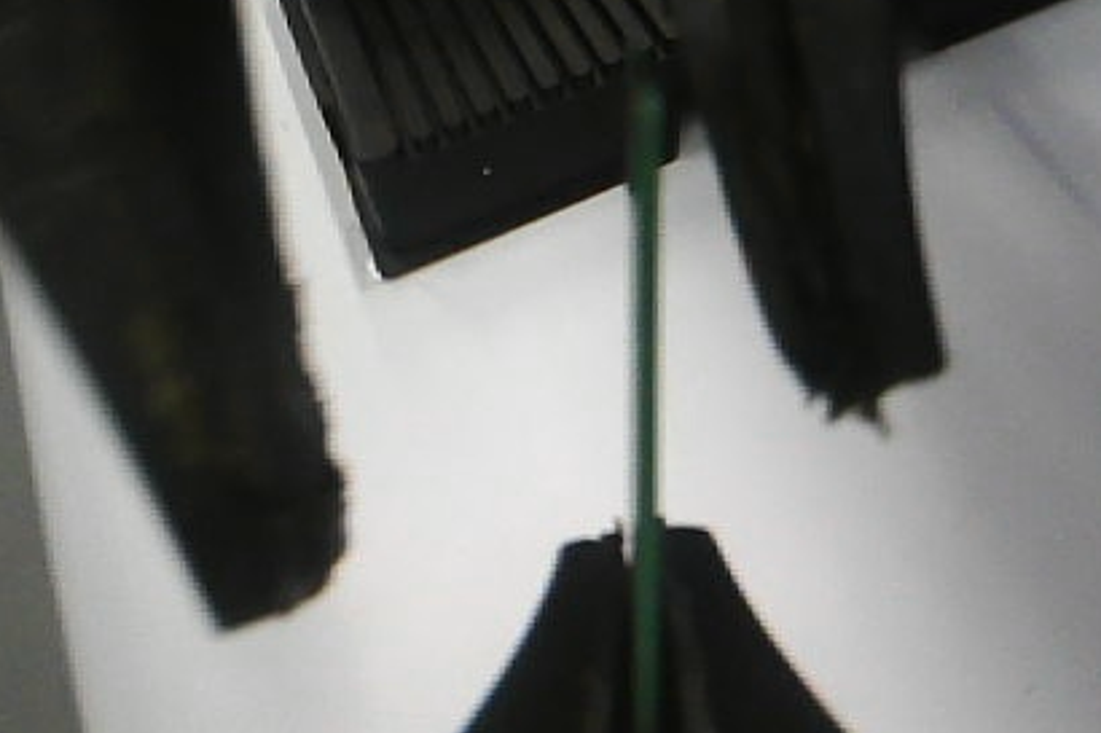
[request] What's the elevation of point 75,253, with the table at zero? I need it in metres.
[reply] Approx. 0.236 metres.
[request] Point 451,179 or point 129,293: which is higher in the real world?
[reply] Point 129,293.
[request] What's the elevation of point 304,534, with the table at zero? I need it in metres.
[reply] Approx. 0.218 metres.
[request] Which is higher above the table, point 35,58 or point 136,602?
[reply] Point 35,58.
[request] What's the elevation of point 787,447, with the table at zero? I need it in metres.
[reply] Approx. 0.000 metres.
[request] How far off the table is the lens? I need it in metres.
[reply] Approx. 0.289 metres.
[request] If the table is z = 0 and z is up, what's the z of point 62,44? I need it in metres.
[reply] Approx. 0.244 metres.
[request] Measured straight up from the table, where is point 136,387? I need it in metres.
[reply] Approx. 0.229 metres.
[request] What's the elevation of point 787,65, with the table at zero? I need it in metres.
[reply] Approx. 0.229 metres.
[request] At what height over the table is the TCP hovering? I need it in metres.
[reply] Approx. 0.177 metres.
